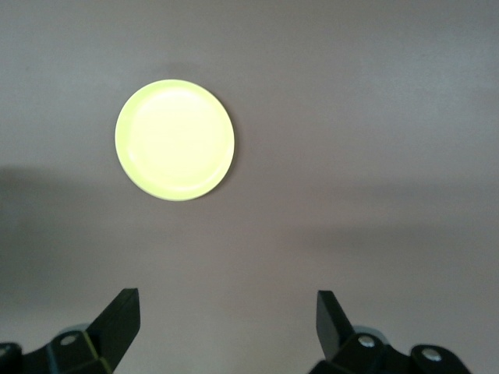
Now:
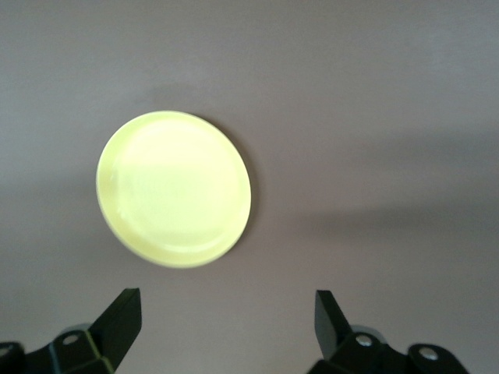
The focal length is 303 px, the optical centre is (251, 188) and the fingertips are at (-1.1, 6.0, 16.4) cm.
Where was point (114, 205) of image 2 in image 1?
[125, 149]
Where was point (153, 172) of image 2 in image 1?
[162, 126]
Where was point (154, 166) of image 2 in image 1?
[163, 122]
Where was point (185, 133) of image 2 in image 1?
[193, 100]
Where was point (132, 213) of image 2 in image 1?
[139, 158]
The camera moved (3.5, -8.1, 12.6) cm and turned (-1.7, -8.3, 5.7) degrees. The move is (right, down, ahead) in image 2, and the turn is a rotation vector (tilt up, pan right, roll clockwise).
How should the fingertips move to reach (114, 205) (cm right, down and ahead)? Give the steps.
Match in image 1: (125, 149)
Lens distortion: small
Corrected for the turn = (125, 149) rotated by (1.7, 8.3, -5.7) degrees = (170, 152)
Disparity in x = 170 - 114 = 56 px
Pixels from centre = 170 - 251 = -81 px
Depth = (focal length * move right - pixels from centre * move ahead) / disparity = (303 * 3.5 - (-81) * 12.6) / 56 = (1060.5 - (-1020.6)) / 56 = 2081.1 / 56 = 37.2 cm
Right of the camera = (x - centre x) * depth / focal length = (114 - 251) * 37.2 / 303 = -16.8 cm
Down from the camera = (y - centre y) * depth / focal length = (205 - 188) * 37.2 / 303 = 2.1 cm
From the fingertips = (right, down, depth) - fingertips = (-16.8, 2.1, 37.2) - (-1.1, 6.0, 16.4) = (-15.7, -3.9, 20.8) cm
If I closed now, would that point be between the fingertips? no
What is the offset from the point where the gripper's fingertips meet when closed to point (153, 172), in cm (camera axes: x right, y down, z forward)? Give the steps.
Match in image 1: (162, 126)
Lens distortion: small
Corrected for the turn = (162, 126) rotated by (1.7, 8.3, -5.7) degrees = (202, 126)
Disparity in x = 202 - 153 = 49 px
Pixels from centre = 202 - 251 = -49 px
Depth = (focal length * move right - pixels from centre * move ahead) / disparity = (303 * 3.5 - (-49) * 12.6) / 49 = (1060.5 - (-617.4)) / 49 = 1677.9 / 49 = 34.2 cm
Right of the camera = (x - centre x) * depth / focal length = (153 - 251) * 34.2 / 303 = -11.1 cm
Down from the camera = (y - centre y) * depth / focal length = (172 - 188) * 34.2 / 303 = -1.8 cm
From the fingertips = (right, down, depth) - fingertips = (-11.1, -1.8, 34.2) - (-1.1, 6.0, 16.4) = (-10.0, -7.8, 17.8) cm
If I closed now, would that point be between the fingertips? no
